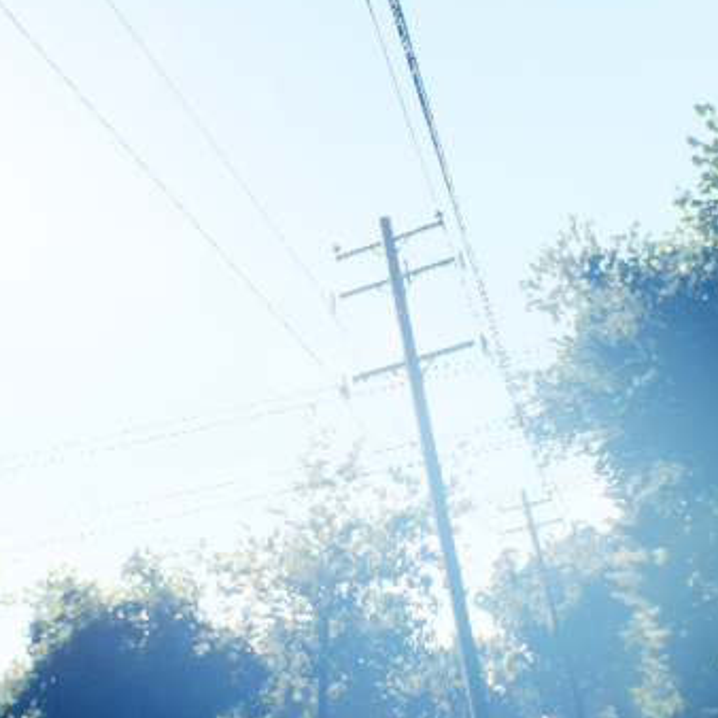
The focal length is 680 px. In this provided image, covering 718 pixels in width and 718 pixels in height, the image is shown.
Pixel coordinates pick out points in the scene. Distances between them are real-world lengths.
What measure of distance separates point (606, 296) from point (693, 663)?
95.1 ft

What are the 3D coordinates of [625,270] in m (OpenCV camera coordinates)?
(14.91, -4.60, 37.41)

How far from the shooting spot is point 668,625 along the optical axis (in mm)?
48402

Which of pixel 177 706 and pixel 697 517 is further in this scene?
pixel 177 706

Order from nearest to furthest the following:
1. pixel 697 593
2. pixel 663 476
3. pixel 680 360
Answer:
pixel 680 360 < pixel 663 476 < pixel 697 593

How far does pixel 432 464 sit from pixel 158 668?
5567 centimetres

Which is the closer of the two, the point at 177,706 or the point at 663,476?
the point at 663,476

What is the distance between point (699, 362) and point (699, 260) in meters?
5.97

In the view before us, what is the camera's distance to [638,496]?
52289 millimetres

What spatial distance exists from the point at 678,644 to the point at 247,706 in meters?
39.3

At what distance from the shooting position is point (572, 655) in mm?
72141

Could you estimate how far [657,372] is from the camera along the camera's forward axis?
35.1 metres

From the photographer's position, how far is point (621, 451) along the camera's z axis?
34050 mm

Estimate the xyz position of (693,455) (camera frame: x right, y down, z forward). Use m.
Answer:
(19.79, 5.85, 37.92)

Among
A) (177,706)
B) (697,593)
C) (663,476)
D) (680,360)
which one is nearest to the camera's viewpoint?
(680,360)

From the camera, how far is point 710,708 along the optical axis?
42471mm

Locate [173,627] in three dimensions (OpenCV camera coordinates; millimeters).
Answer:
(-15735, 23418, 57290)

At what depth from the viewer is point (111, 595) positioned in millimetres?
56271

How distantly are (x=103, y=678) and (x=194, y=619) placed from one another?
9.95 meters

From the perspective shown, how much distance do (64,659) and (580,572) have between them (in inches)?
1944

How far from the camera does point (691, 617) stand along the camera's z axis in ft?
157

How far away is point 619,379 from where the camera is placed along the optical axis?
37208mm

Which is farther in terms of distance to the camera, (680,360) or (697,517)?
(697,517)
